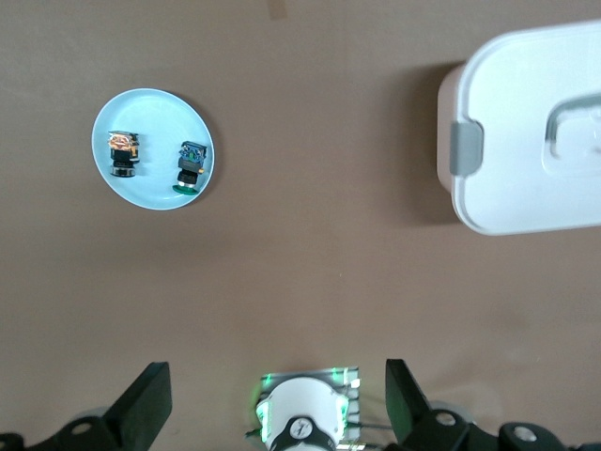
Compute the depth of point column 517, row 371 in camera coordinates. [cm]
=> 73.7 centimetres
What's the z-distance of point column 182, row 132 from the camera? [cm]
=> 55.8 centimetres
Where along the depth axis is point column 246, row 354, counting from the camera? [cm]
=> 70.5 centimetres
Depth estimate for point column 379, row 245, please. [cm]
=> 63.2 centimetres
